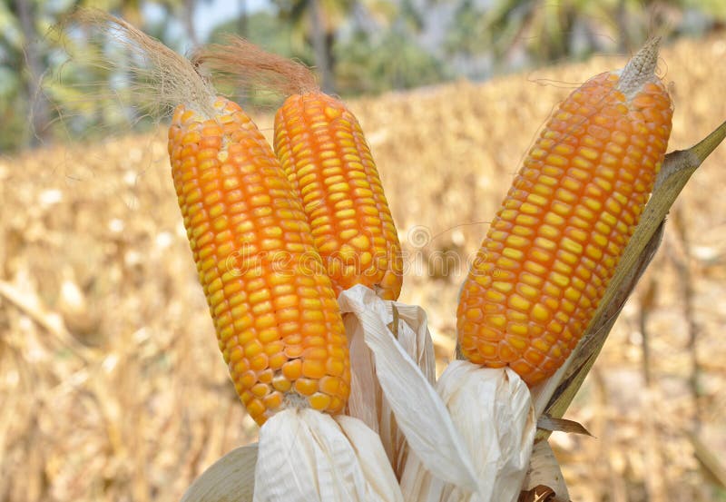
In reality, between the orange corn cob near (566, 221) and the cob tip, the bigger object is the orange corn cob.
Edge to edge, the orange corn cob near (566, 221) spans 60 mm.
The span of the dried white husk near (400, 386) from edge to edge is 44 mm.
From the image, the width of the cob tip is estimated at 15 mm.
